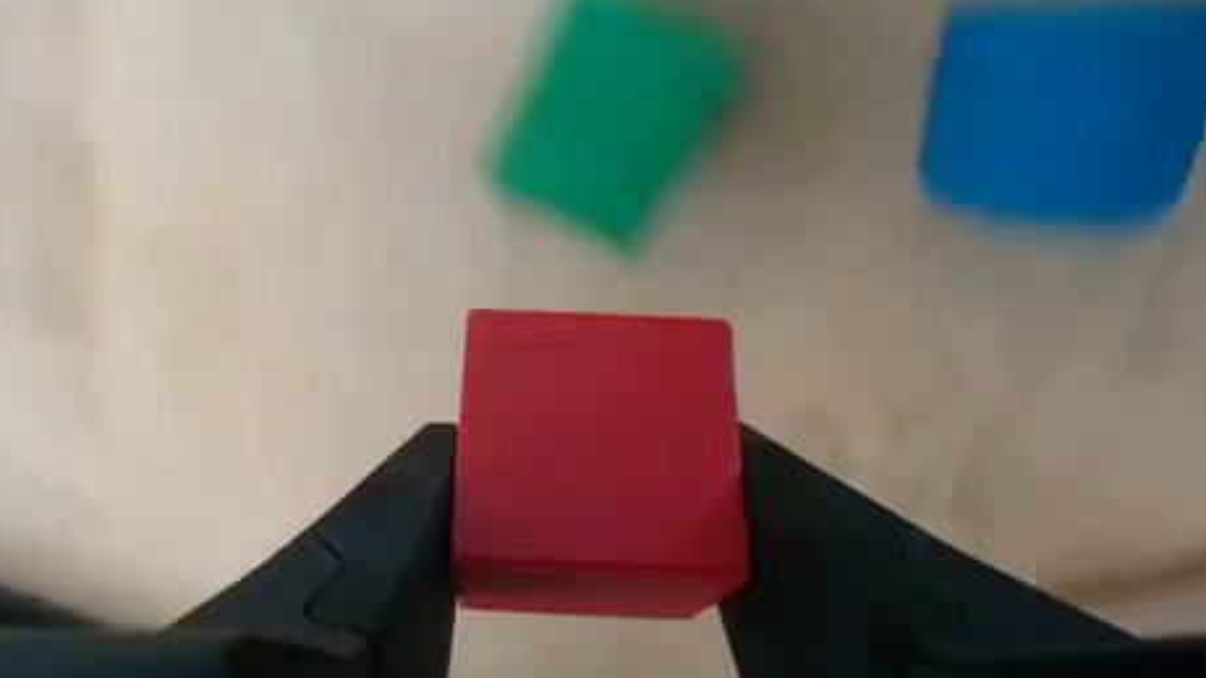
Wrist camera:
Input: Is the green cube at <634, 87> small enough across to fit a 0.05 m opening?
(1) Yes
(2) No
Output: 1
Input: Seen from the camera, which is farther off, the red block at <600, 524> or the green cube at <634, 87>?
(1) the red block
(2) the green cube
Output: 2
